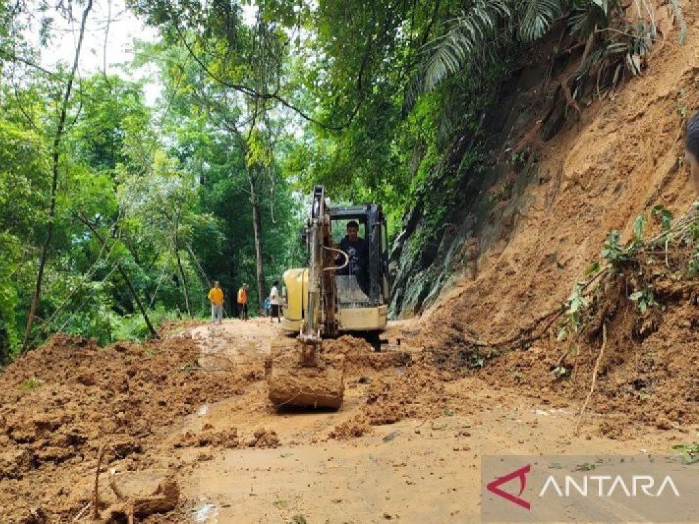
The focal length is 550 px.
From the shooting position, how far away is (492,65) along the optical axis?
12.9 metres

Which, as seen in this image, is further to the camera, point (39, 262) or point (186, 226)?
point (186, 226)

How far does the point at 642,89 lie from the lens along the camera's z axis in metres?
9.07

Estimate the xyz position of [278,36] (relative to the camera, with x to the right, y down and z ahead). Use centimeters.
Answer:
(-134, -428, 1048)

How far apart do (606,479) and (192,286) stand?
29.1 meters

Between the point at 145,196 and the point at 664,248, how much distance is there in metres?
20.1

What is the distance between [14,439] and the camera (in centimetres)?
517

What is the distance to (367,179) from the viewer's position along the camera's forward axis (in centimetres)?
1606

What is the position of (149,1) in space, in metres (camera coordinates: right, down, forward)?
(-3.24, -4.23, 9.02)

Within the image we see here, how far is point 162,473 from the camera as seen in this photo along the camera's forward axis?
14.6 feet

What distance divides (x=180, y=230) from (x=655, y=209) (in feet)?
65.3

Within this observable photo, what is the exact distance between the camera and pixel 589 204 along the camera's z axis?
901 centimetres

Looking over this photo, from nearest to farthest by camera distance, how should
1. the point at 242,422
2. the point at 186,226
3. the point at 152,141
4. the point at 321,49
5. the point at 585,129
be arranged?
the point at 242,422, the point at 585,129, the point at 321,49, the point at 152,141, the point at 186,226

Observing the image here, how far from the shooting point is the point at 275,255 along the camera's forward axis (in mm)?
31486

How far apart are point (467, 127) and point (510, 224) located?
4.53 m

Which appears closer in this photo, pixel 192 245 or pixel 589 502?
pixel 589 502

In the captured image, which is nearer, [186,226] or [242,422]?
[242,422]

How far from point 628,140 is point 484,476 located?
6842 mm

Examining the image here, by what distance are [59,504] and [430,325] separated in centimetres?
853

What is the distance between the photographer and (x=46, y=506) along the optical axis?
3.81 metres

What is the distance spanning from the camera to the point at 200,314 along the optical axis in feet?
97.6

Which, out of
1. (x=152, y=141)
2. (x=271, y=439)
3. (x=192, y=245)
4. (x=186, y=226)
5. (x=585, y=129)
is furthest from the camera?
(x=192, y=245)

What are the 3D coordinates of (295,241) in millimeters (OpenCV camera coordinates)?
(-3107, -1182, 31666)
